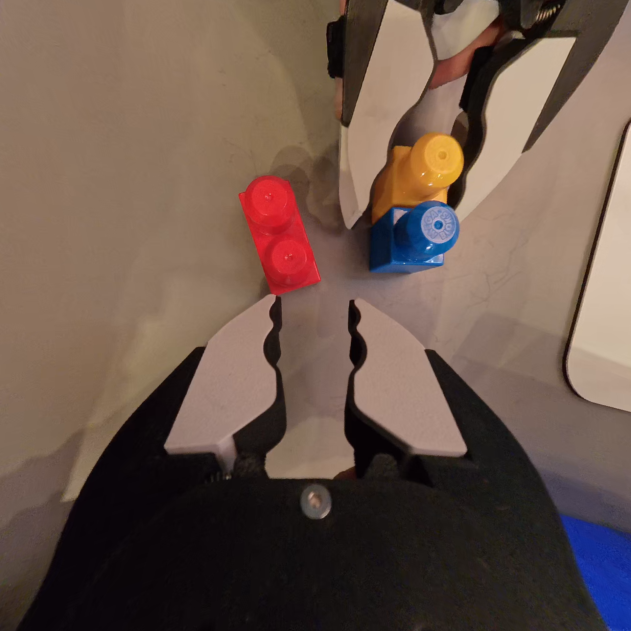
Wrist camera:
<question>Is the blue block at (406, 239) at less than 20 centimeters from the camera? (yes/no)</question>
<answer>Yes.</answer>
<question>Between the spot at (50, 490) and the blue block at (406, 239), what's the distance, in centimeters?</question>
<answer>26.2 centimeters.</answer>
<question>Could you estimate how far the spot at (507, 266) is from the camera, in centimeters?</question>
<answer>19.2 centimeters.</answer>
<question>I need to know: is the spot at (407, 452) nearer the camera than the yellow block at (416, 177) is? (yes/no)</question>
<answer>Yes.</answer>
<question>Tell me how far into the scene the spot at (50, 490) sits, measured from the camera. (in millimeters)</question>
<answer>166 millimeters.</answer>
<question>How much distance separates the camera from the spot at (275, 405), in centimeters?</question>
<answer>7.3 centimeters.</answer>
